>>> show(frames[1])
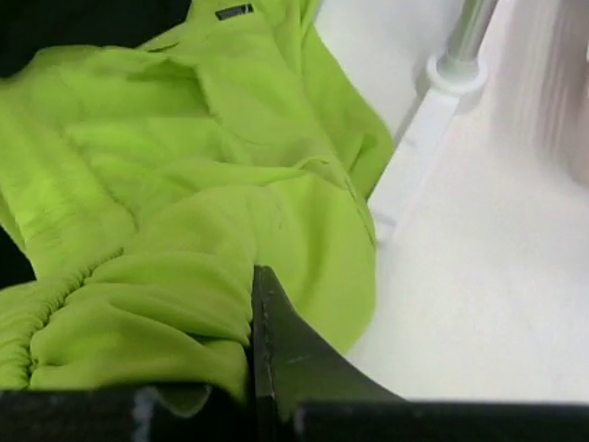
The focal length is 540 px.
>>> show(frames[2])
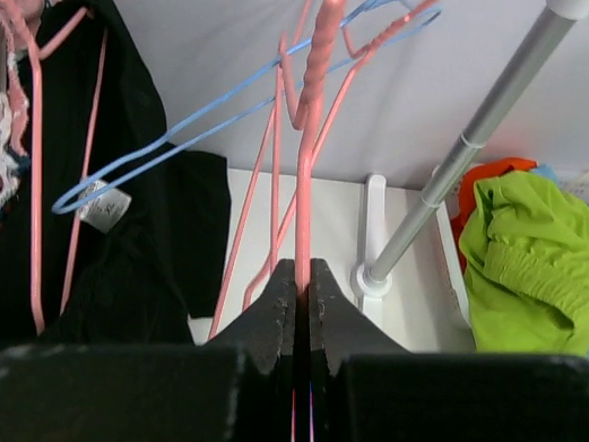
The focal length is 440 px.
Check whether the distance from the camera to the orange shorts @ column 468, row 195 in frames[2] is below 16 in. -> No
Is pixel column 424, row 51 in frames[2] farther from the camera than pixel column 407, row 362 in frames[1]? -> Yes
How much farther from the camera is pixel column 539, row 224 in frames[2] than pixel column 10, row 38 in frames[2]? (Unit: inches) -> 7.3
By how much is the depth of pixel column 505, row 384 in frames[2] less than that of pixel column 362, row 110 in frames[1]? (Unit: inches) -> 18.8
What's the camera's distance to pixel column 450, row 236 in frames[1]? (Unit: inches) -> 18.4
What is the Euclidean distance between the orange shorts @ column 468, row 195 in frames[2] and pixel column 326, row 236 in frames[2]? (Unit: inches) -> 8.6
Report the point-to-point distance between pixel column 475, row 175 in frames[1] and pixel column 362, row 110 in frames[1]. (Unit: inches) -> 4.6
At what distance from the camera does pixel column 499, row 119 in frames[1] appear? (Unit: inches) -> 21.0
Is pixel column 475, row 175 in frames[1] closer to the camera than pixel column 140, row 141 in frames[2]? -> No
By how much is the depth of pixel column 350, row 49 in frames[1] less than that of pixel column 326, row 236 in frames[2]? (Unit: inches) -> 4.2
